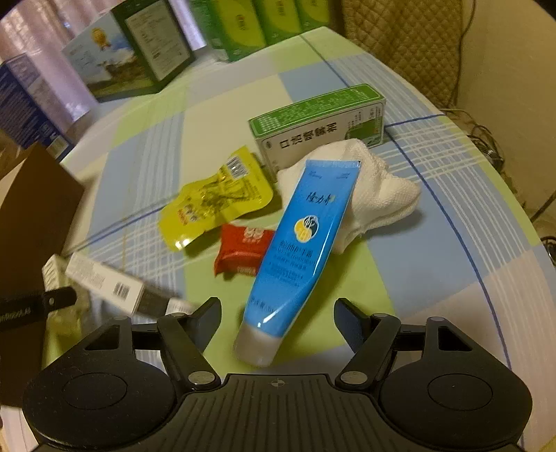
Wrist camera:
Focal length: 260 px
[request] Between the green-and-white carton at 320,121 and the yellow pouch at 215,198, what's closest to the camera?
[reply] Closer: the green-and-white carton
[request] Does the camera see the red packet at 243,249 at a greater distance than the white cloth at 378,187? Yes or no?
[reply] yes
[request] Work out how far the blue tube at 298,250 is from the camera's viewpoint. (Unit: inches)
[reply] Depth: 6 in.
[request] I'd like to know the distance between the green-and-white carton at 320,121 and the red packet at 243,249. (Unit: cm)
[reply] Straight line: 12 cm.
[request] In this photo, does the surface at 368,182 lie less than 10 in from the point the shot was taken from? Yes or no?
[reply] yes
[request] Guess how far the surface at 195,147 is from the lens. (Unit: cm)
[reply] I'd say 29 cm.
